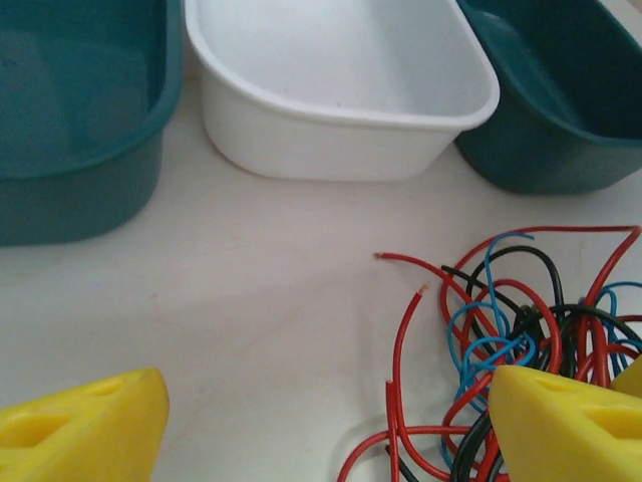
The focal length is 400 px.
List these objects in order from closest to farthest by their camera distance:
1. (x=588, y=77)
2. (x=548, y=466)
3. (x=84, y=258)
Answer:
1. (x=548, y=466)
2. (x=84, y=258)
3. (x=588, y=77)

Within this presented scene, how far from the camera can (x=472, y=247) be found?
0.235 meters

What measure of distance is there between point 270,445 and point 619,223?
0.963 feet

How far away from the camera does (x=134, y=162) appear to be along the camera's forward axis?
0.451 ft

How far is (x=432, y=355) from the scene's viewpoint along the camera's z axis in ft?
0.630

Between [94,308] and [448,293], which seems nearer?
[94,308]

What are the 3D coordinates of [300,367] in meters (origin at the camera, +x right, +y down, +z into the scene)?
(-0.009, 0.055, 0.171)

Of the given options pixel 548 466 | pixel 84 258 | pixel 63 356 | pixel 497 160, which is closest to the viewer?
pixel 548 466

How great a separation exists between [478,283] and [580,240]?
4.37 inches

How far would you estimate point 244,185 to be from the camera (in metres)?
0.210

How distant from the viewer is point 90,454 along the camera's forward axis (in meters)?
0.066

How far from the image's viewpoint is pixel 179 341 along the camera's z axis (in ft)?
0.531

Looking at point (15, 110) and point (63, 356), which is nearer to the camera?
point (63, 356)

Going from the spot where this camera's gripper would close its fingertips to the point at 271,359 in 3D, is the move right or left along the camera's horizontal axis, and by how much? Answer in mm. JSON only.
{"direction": "left", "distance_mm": 23}

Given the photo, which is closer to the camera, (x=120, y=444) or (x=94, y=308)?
(x=120, y=444)

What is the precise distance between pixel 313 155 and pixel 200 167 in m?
0.062

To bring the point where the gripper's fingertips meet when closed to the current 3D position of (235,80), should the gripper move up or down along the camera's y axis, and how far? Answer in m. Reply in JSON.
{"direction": "up", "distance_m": 0.098}

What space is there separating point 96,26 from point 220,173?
0.409 ft

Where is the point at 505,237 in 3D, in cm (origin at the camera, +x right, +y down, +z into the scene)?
(11.5, -0.2, 24.5)

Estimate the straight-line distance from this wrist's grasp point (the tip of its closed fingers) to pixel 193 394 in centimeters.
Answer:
8.3

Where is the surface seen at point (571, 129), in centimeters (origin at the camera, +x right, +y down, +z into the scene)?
(13.4, -6.0, 21.0)

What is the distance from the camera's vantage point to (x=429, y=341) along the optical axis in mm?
195

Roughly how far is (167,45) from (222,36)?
12.2 cm

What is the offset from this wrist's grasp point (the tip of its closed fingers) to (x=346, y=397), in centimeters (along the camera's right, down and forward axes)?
(0.9, 3.3, 7.7)

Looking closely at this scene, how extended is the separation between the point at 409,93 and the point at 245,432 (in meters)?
0.237

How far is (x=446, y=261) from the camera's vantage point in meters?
0.224

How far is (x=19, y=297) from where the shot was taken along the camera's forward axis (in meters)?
0.153
